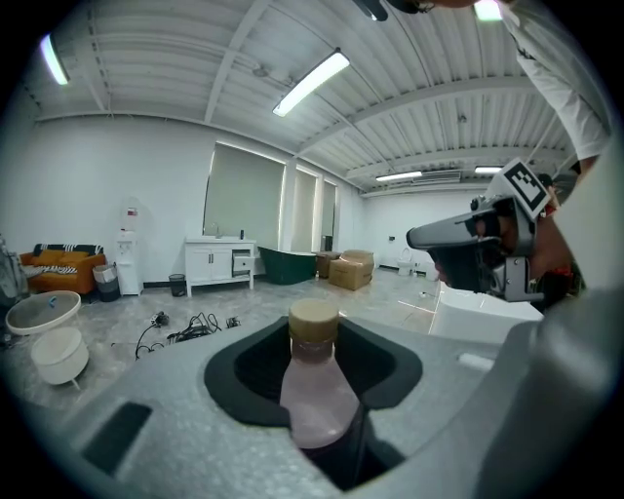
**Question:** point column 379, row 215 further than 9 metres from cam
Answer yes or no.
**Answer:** no

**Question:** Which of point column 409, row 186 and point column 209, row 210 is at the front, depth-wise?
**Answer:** point column 209, row 210

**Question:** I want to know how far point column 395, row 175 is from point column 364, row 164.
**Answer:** 0.89 metres

